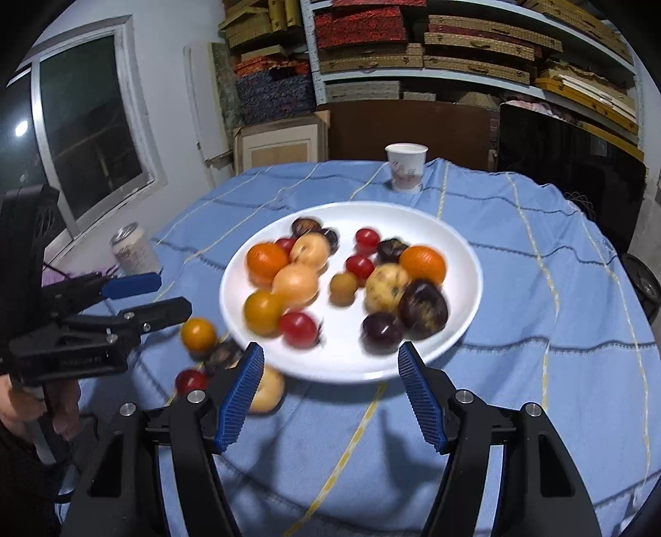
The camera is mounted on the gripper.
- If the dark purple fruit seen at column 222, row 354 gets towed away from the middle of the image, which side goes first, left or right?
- left
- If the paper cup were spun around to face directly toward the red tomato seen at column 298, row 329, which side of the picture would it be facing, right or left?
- left
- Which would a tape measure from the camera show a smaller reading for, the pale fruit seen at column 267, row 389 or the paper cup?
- the pale fruit
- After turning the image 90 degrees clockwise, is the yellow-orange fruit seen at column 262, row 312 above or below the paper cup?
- above
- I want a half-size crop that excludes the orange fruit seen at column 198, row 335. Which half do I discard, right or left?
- left
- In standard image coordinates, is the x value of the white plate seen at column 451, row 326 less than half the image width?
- no
